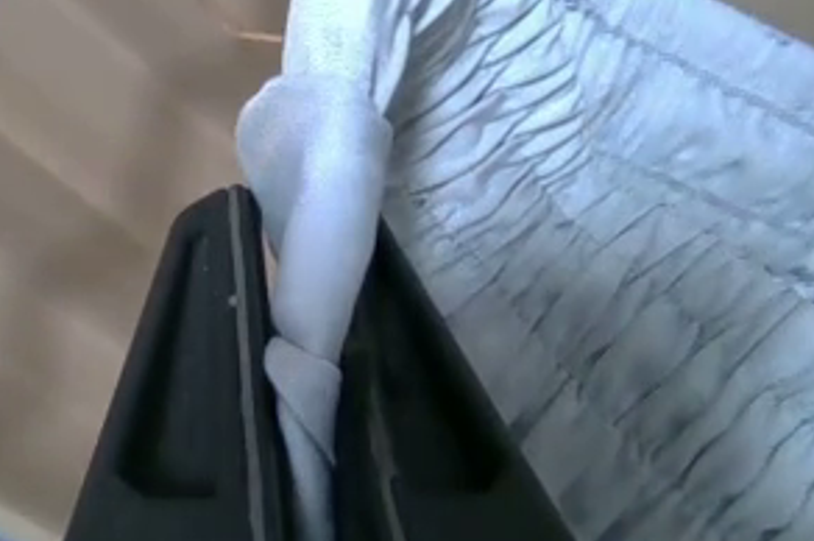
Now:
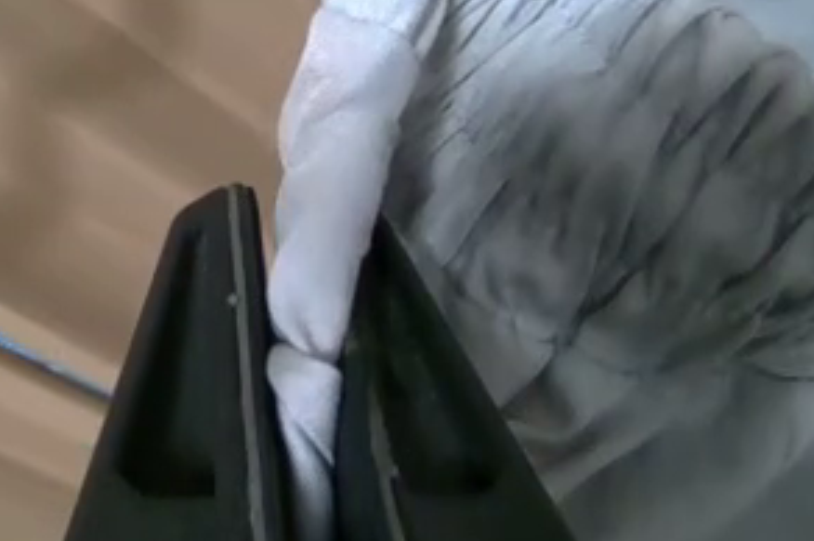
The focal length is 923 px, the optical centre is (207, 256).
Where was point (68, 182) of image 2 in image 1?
[56, 369]
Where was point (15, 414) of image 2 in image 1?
out of view
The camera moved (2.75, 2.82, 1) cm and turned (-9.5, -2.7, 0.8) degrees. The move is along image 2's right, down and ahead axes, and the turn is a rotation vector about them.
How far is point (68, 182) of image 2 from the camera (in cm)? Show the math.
Same point in image 1: (56, 369)
Lens distortion: small
With the camera's turn undone = (56, 369) rotated by (9.5, 2.7, -0.8) degrees = (102, 217)
Disparity in y = 217 - 182 = 35 px
Pixels from centre = 217 - 256 = -39 px
Depth = (focal length × move down - pixels from centre × move ahead) / disparity = (923 × 2.82 - (-39) × 1) / 35 = (2602.86 - (-39)) / 35 = 2641.86 / 35 = 75.5 cm
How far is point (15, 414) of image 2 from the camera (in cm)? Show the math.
Same point in image 1: out of view, so can't triangulate
Estimated depth ≈ 80.5 cm
